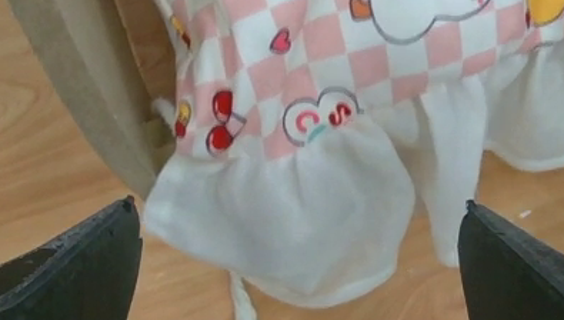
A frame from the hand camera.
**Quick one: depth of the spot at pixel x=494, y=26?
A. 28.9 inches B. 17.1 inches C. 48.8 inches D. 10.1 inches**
D

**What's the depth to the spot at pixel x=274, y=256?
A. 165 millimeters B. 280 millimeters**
B

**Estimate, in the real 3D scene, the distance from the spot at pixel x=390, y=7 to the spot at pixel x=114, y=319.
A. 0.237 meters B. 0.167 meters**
B

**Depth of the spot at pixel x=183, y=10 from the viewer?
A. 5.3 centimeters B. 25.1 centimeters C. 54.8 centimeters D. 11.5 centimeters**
B

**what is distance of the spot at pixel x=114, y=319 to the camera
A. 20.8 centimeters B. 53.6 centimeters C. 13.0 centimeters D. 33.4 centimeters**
C

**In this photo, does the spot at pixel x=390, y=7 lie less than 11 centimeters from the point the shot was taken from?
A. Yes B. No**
B

